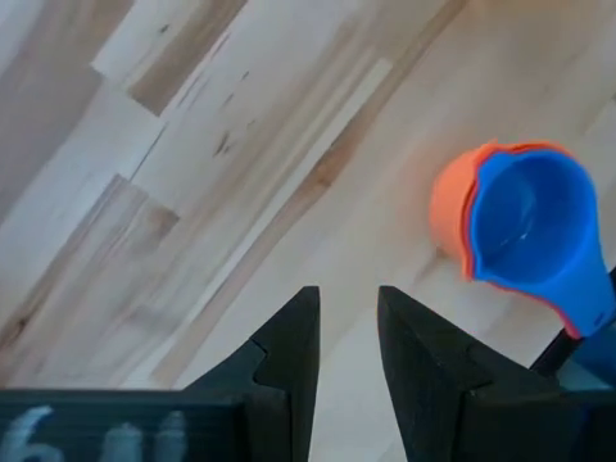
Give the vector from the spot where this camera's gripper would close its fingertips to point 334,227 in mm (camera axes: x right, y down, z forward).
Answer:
(5, -22, 158)

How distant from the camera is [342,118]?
255 mm

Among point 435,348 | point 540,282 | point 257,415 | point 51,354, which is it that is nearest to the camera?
point 257,415

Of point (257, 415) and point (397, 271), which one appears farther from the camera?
point (397, 271)

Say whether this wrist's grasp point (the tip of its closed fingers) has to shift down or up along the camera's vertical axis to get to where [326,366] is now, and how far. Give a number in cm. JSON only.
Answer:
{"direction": "down", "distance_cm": 7.4}

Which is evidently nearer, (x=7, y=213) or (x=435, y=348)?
(x=435, y=348)

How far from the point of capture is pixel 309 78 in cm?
24.7

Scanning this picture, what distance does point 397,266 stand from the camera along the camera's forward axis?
27.9 cm

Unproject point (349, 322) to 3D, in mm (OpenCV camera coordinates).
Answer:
(28, 62, 282)

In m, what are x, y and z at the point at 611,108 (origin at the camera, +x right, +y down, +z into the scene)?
(0.209, -0.085, 0.280)

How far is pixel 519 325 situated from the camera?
30.3 cm

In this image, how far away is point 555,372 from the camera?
31.6 centimetres

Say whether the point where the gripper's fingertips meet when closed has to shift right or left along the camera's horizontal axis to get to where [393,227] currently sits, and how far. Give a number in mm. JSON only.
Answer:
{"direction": "right", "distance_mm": 44}

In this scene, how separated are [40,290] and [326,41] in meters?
0.224

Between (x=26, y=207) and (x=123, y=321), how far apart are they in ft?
0.282

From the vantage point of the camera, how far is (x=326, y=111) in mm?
252

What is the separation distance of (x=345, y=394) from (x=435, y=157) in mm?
175

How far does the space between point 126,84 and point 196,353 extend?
0.168 metres

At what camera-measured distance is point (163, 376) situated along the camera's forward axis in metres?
0.270

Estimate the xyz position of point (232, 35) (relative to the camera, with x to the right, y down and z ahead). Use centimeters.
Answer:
(-4.2, -11.1, 23.6)

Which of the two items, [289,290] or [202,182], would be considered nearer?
[202,182]

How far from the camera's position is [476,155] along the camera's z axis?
0.713ft

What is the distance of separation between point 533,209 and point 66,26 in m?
0.291

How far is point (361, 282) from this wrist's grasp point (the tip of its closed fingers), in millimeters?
171

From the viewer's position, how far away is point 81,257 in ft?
0.812

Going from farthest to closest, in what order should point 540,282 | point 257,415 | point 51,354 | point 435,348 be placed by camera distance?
1. point 51,354
2. point 540,282
3. point 435,348
4. point 257,415

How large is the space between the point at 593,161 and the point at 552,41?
0.087m
